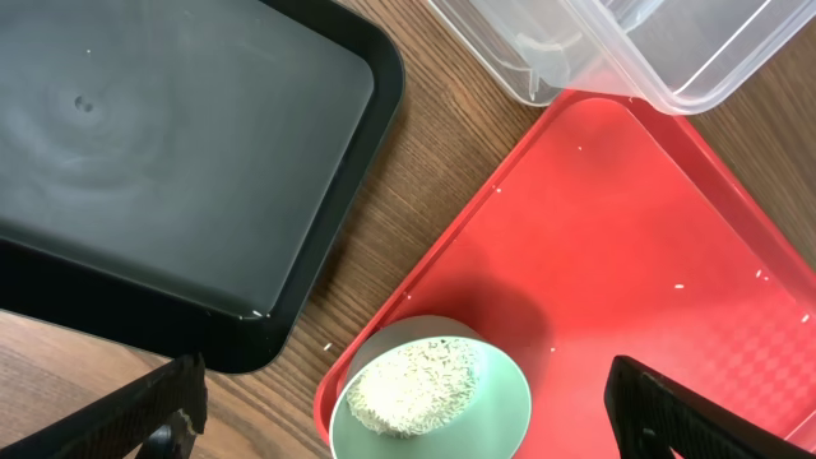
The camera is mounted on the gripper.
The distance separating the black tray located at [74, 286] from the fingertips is 211 millimetres.
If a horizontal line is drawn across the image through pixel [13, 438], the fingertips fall above it.
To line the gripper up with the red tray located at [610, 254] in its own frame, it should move 135 millimetres right and 64 millimetres down.
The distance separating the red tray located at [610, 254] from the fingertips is 228 millimetres.
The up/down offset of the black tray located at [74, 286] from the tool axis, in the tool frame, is 48 millimetres down.
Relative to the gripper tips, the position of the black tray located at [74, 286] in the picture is higher.
